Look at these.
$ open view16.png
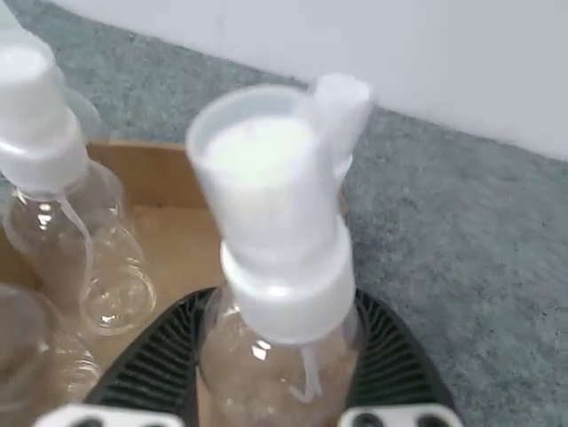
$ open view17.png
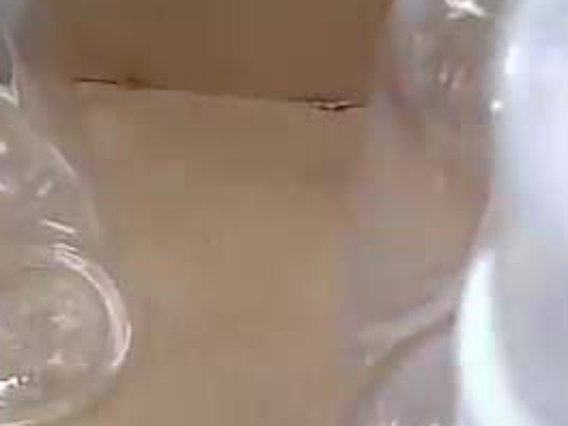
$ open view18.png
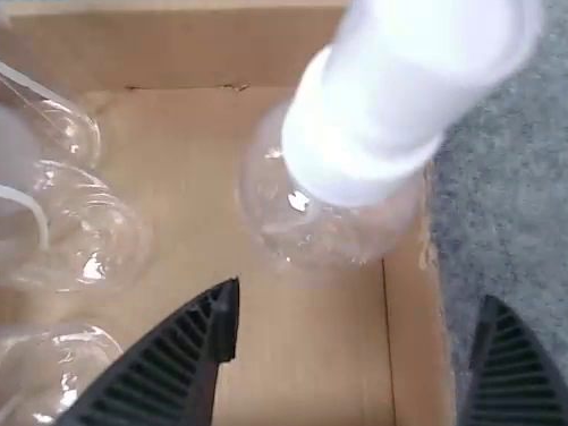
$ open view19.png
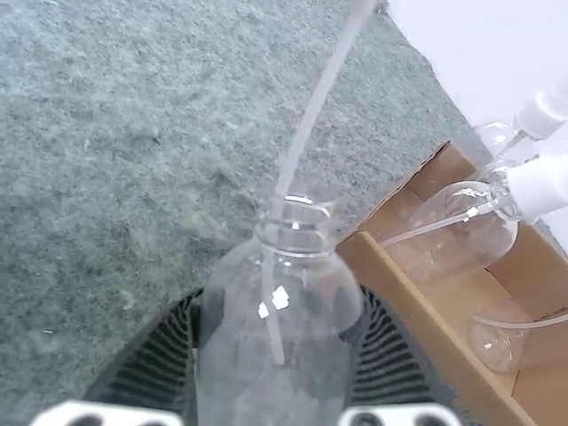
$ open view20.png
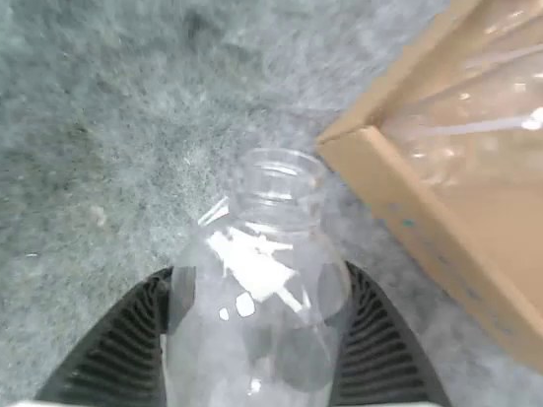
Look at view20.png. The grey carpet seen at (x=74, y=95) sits 0.177 meters from the camera.
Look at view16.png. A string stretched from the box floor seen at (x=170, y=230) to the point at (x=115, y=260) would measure 0.032 meters.
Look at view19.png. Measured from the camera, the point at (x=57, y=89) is 0.201 meters away.
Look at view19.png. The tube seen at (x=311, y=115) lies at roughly 0.294 meters from the camera.
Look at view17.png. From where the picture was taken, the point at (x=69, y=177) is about 0.199 meters away.
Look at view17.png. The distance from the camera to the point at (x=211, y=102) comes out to 0.211 meters.
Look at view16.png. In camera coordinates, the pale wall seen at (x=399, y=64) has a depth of 0.313 meters.
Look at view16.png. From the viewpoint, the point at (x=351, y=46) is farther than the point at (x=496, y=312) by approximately 0.078 meters.
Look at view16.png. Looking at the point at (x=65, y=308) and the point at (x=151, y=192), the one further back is the point at (x=151, y=192).
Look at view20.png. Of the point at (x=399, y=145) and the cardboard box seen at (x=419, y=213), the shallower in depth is the cardboard box seen at (x=419, y=213).
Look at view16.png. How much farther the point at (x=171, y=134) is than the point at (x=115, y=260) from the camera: 0.061 meters.
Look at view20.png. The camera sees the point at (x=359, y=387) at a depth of 0.089 meters.
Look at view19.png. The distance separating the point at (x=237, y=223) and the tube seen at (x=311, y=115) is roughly 0.118 meters.
